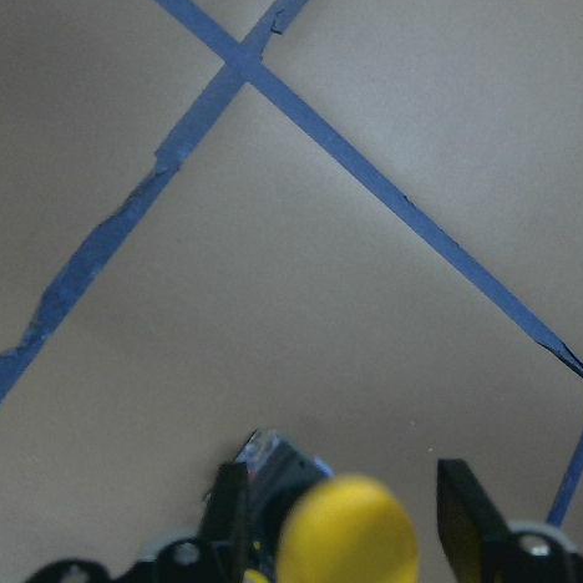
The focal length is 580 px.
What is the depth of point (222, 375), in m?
0.211
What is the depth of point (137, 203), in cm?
20.1
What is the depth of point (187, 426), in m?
0.205
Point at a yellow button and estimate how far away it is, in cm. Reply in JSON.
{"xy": [348, 532], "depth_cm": 15.0}
